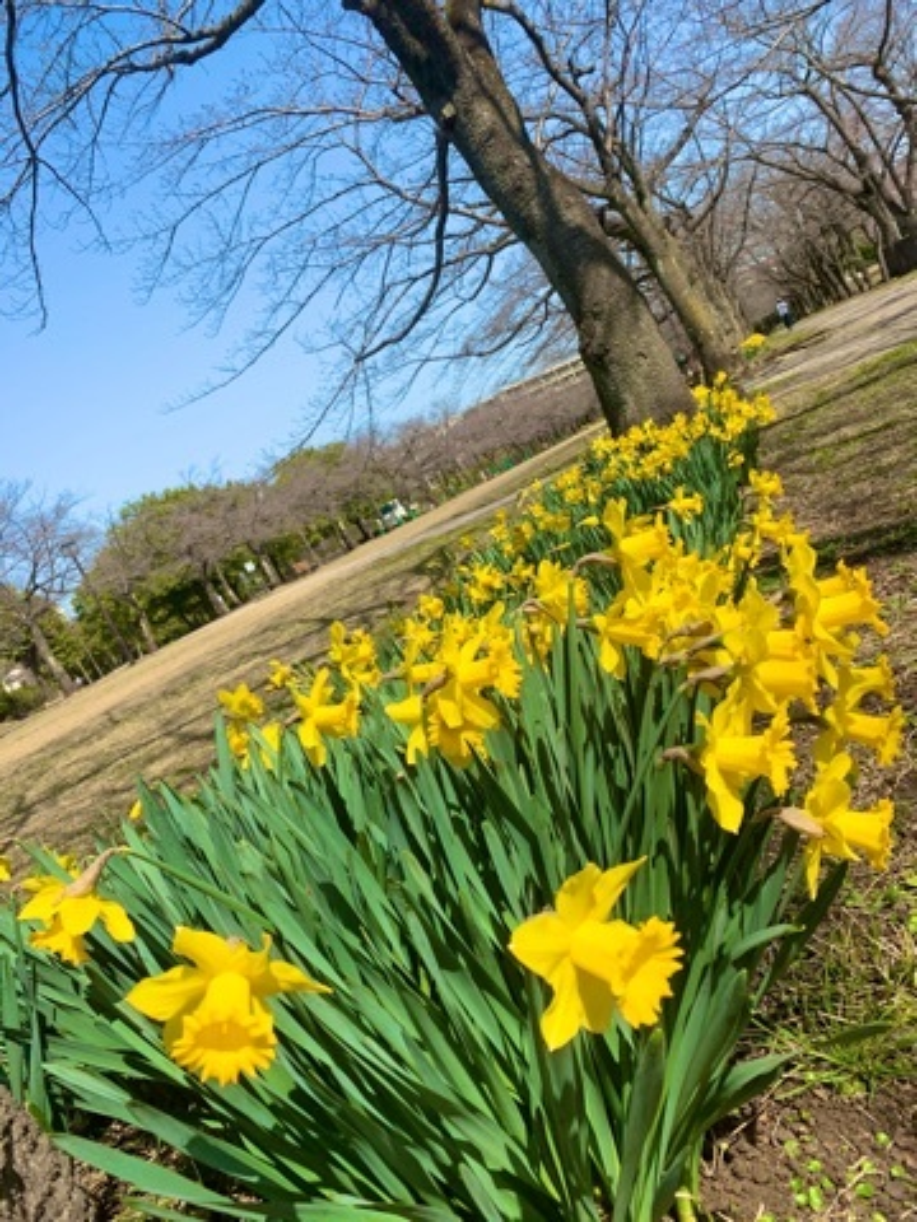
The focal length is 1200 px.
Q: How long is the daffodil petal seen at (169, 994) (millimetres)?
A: 37 millimetres
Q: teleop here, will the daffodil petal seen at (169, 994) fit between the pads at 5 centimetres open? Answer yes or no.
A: yes
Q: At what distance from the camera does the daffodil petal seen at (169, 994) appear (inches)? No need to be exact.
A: 21 inches
